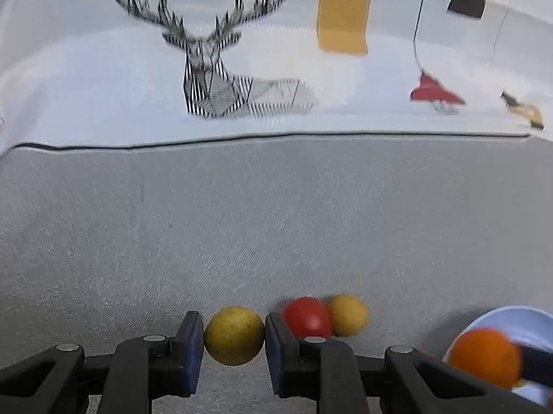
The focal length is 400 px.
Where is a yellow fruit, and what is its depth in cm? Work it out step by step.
Pixel: (348, 314)
Edges: (343, 293), (356, 335)
Span in the image = sqrt((356 - 343)^2 + (335 - 293)^2) = 44 px
Real span ≈ 2.8 cm
Depth = focal length * real span / span in the image = 400 * 2.8 / 44 = 25.5 cm
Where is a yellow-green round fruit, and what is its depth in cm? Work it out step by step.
Pixel: (233, 334)
Edges: (230, 366), (238, 306)
Span in the image = sqrt((238 - 230)^2 + (366 - 306)^2) = 61 px
Real span ≈ 2.3 cm
Depth = focal length * real span / span in the image = 400 * 2.3 / 61 = 15.1 cm
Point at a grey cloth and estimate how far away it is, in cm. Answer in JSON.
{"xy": [193, 232], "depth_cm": 27.1}
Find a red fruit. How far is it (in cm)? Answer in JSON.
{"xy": [307, 317], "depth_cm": 23.0}
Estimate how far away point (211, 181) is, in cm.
29.5
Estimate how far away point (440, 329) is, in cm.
25.2
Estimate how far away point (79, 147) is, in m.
0.294
